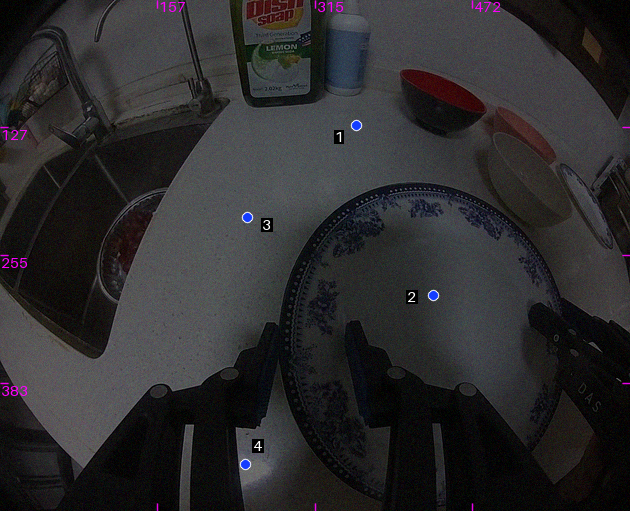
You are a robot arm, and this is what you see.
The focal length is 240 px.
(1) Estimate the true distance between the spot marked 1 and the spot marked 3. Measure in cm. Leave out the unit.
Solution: 17.3
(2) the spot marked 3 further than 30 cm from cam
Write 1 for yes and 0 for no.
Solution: 0
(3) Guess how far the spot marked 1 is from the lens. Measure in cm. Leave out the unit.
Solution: 24.1
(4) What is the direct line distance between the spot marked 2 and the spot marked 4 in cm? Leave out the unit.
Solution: 15.6
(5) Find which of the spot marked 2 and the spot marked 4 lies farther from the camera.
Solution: spot marked 2
